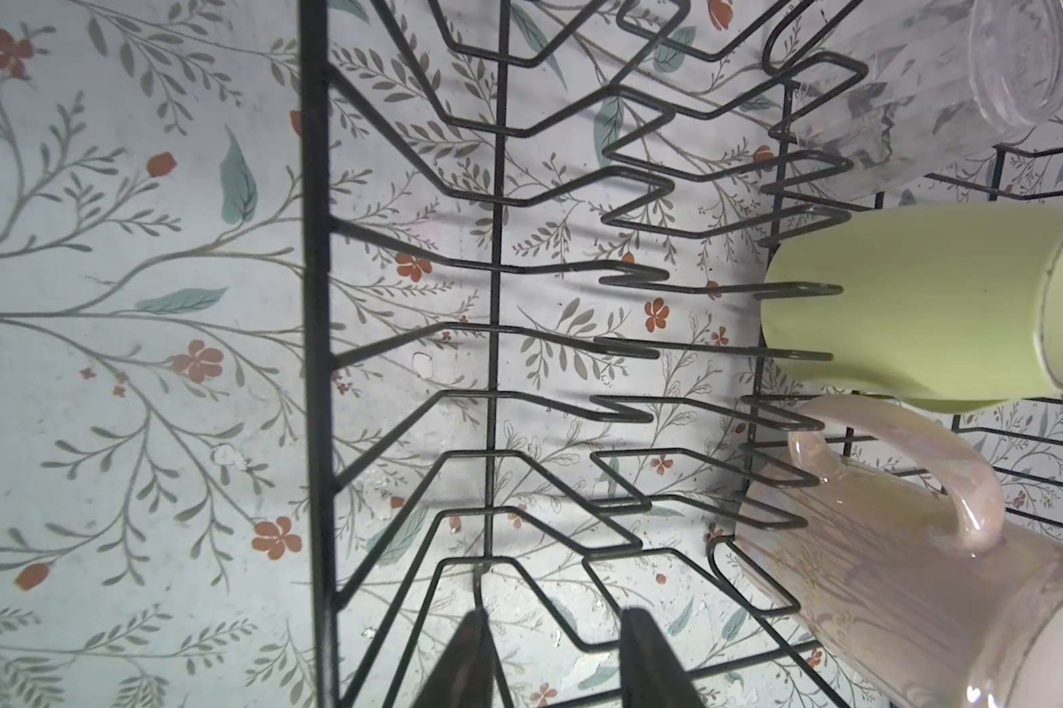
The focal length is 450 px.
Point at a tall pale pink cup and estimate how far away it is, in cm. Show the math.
Pixel: (961, 609)
Opposite edges: (856, 669), (1001, 493)
Size in pixels = √((1001 − 856)² + (669 − 493)²) = 228 px
Real size ≈ 8.7 cm
Depth = focal length × real size / size in pixels = 450 × 8.7 / 228 = 17.2 cm
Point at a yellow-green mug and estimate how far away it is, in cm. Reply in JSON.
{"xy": [975, 312], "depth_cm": 16.0}
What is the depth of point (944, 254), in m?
0.170
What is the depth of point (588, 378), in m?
0.239
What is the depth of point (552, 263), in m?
0.224
